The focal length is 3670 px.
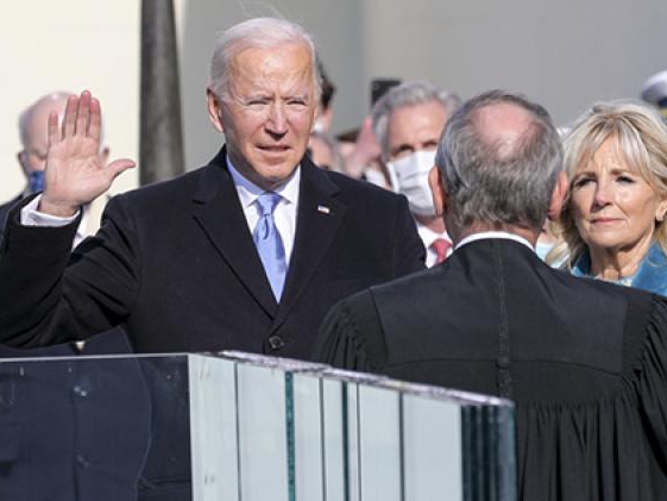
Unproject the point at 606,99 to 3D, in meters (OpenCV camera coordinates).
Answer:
(1.51, -0.83, 20.19)

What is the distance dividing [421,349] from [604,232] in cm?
331

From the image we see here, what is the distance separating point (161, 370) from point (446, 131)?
2.93 feet

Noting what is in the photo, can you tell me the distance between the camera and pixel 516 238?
696 centimetres

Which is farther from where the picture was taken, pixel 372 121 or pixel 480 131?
pixel 372 121

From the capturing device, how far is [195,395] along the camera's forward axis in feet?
20.9

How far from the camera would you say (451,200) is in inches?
275

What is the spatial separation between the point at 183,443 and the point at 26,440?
1.38 feet

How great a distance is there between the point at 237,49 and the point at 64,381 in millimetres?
2689

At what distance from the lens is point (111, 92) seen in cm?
2098

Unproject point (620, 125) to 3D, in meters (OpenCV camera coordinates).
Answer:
(0.79, -0.34, 10.06)

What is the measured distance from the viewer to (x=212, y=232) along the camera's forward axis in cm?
893

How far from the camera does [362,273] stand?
9.03 m

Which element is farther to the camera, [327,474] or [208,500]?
[208,500]

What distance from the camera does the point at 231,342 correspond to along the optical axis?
8.69 meters

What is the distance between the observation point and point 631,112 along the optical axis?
1015 cm

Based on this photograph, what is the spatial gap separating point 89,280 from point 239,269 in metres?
0.44

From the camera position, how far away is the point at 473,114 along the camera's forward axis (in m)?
7.02

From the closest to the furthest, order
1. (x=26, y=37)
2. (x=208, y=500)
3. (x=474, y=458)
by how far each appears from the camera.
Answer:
(x=474, y=458), (x=208, y=500), (x=26, y=37)

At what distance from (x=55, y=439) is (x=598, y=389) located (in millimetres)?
1004

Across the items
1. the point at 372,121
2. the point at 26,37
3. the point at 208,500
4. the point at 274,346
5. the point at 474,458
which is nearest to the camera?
the point at 474,458

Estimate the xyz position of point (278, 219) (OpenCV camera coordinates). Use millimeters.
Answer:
(-137, -78, 9205)

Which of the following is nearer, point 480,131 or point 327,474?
point 327,474
